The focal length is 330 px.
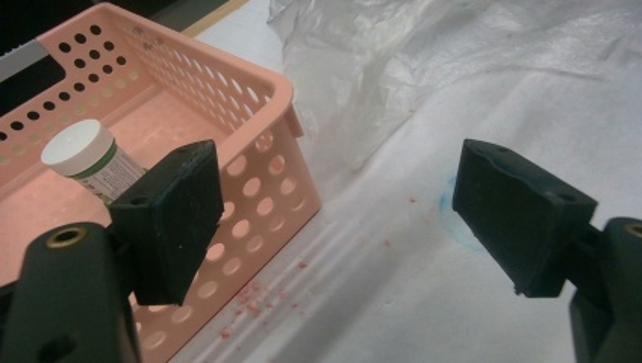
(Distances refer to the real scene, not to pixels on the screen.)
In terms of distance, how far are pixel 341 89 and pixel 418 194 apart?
11.5cm

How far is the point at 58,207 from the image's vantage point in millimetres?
261

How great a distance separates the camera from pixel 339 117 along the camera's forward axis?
0.779 feet

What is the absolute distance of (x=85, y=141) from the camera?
20.1cm

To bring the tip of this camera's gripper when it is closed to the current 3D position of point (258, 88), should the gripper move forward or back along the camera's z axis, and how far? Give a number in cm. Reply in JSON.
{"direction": "forward", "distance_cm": 4.3}

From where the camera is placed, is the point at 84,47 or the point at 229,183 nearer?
the point at 229,183

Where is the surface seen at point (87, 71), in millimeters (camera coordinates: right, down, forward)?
(-219, -103, 304)

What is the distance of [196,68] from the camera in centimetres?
20.3

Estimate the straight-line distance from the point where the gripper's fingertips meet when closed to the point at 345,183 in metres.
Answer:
0.092

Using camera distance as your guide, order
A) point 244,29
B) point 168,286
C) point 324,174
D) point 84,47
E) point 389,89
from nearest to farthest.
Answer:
point 168,286, point 324,174, point 389,89, point 84,47, point 244,29

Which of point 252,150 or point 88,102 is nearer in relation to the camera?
point 252,150

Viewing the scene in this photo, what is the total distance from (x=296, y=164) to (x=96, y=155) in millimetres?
136

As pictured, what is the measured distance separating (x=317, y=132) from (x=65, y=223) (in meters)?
0.203

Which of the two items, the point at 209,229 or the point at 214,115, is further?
the point at 214,115

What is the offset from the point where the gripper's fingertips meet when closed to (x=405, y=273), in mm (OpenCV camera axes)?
(35, 48, 49)

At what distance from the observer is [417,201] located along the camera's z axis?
179 mm

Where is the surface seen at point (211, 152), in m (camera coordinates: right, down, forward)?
(-0.032, -0.009, 0.096)

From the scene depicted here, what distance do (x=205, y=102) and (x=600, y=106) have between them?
0.251 metres

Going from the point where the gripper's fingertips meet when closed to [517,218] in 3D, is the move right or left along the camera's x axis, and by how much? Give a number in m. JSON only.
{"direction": "right", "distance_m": 0.044}

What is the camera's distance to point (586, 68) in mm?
203

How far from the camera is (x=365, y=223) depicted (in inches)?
7.03

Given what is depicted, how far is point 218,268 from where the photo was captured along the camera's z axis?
0.500 feet

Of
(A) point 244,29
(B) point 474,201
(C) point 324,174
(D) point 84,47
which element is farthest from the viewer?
(A) point 244,29

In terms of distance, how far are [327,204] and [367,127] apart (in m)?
0.065

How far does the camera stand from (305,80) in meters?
0.277

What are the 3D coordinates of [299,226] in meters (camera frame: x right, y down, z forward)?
(-0.013, 0.024, 0.183)

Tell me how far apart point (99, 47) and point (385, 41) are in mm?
262
